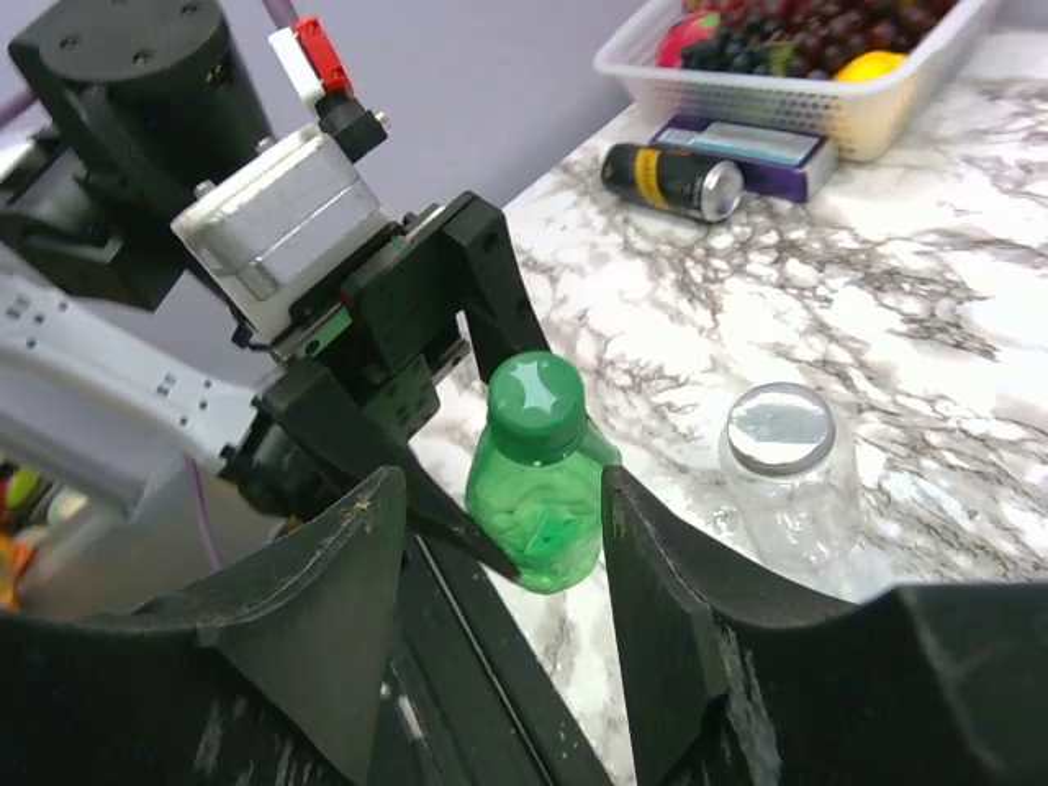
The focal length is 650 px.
In an unmirrored copy of the camera image, which side of the small cap at (780, 424) would the green cap at (536, 397) appear on: left or right? -> left
Would a camera move just long enough to touch the green bottle at (533, 487) be too short to touch the small cap at (780, 424)? -> yes
Which direction should the small cap at (780, 424) be nudged, left or right, to bring it sideways toward the green cap at (536, 397) in the picture? -> left
